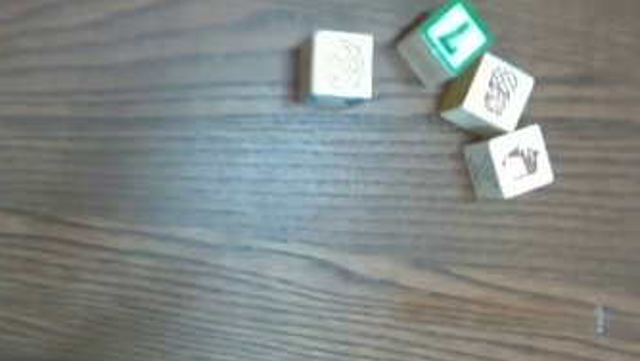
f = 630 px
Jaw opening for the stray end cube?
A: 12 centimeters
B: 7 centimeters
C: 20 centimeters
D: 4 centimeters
D: 4 centimeters
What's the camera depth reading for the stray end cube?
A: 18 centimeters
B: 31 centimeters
B: 31 centimeters
